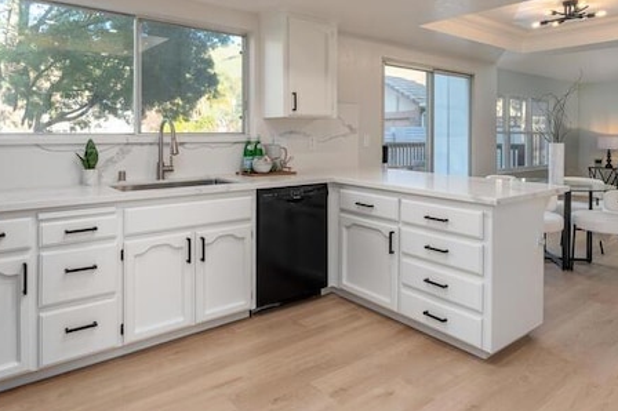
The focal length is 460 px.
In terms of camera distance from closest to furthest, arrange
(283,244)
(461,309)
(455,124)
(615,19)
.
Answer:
(461,309) < (283,244) < (615,19) < (455,124)

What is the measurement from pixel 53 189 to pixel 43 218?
18.9 inches

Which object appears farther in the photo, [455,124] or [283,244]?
[455,124]

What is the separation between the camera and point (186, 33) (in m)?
3.25

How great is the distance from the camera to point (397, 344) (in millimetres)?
2682

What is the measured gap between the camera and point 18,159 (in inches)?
103

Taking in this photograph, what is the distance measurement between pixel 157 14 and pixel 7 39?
90cm

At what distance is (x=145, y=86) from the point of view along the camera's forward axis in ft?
10.1

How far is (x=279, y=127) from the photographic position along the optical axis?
371 cm

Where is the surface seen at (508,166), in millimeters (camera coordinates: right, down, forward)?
(3265, -654, 7540)

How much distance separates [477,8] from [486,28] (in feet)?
4.69

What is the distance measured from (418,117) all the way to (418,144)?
297 mm

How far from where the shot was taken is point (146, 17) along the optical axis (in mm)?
3026

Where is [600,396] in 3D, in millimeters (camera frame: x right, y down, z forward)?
(1309, 851, 2136)

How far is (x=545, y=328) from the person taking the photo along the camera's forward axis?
9.33ft

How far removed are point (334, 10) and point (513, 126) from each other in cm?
534

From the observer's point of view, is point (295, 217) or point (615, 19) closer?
point (295, 217)

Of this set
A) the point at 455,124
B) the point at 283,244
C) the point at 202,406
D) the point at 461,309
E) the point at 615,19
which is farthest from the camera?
the point at 455,124

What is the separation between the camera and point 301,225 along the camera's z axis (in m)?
3.14

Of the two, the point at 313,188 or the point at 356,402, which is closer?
the point at 356,402

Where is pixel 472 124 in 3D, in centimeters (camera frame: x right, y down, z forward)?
(199, -99, 556)

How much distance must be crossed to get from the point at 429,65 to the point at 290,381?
3.83 meters

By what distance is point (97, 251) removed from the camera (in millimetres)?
2345
